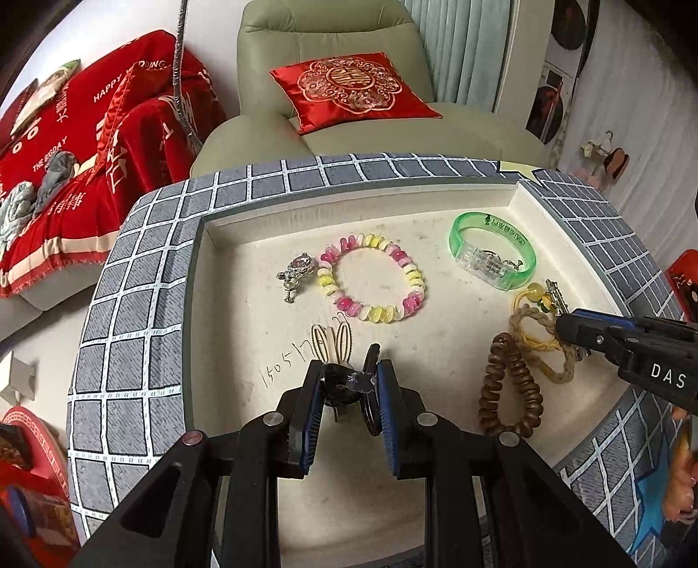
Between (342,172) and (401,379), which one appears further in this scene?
(342,172)

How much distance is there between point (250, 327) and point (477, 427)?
0.457 ft

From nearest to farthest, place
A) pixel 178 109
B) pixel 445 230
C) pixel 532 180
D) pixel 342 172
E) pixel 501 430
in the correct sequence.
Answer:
pixel 501 430 < pixel 445 230 < pixel 342 172 < pixel 532 180 < pixel 178 109

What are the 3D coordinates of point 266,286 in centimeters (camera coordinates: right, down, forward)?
(-5.5, -0.8, 16.7)

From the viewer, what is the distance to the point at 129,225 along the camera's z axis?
208mm

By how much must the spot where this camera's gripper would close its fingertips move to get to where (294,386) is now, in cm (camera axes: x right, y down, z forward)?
(-2.9, 1.0, 0.0)

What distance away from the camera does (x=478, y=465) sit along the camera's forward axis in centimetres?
6.0

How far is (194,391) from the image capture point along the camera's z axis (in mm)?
103

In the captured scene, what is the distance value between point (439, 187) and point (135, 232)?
293mm

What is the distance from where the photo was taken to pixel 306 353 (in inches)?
5.59

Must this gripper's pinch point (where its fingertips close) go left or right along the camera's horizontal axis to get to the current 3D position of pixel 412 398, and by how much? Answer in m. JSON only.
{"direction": "right", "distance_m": 0.022}

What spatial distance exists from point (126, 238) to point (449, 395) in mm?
309

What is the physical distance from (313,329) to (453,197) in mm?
165

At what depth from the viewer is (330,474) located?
4.21 inches

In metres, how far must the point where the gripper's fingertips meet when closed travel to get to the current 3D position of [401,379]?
0.03

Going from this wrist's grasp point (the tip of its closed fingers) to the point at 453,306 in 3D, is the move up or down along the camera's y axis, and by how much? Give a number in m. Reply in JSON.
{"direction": "up", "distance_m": 0.030}

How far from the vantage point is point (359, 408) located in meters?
0.13

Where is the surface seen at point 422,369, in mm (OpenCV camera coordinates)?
(38, 38, 138)

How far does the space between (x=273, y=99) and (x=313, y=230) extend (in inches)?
32.59

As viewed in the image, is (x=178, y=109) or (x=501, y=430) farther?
(x=178, y=109)

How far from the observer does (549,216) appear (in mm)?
192

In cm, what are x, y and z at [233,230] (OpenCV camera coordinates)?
(-8.6, -4.9, 17.7)

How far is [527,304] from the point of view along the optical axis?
0.16 meters

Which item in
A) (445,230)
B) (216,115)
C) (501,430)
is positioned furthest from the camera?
(216,115)

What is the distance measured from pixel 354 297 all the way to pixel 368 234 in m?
0.05

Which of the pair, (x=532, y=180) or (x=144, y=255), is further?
(x=532, y=180)

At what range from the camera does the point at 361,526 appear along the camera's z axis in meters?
0.09
